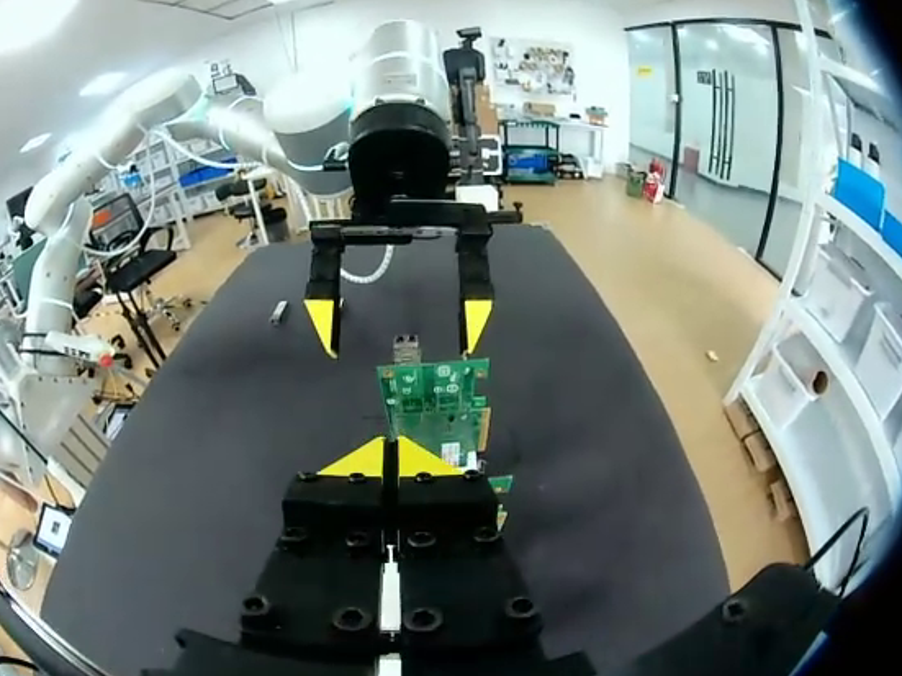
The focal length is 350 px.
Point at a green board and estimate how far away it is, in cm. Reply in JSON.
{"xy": [434, 405], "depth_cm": 21.2}
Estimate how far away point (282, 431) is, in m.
0.340
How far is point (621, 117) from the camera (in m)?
3.156
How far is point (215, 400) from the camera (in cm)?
38.2
